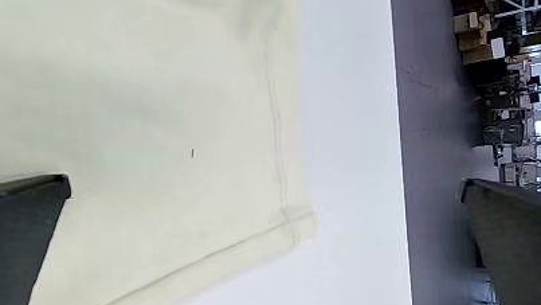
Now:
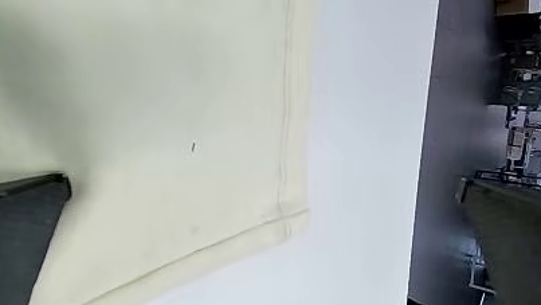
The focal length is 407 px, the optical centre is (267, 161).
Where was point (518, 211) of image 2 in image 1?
on the gripper
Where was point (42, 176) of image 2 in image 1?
on the gripper
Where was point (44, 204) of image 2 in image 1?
on the gripper
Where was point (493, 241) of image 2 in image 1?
on the gripper
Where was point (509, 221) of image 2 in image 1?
on the gripper
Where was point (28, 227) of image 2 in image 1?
on the gripper
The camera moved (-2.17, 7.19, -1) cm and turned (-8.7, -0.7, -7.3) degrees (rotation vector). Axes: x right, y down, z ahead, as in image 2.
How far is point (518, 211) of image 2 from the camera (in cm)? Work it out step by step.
Same point in image 1: it moves with the camera, so can't triangulate
Depth by eye ≈ 7.5 cm
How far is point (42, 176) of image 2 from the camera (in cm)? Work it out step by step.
Same point in image 1: it moves with the camera, so can't triangulate
Depth by eye ≈ 8.9 cm
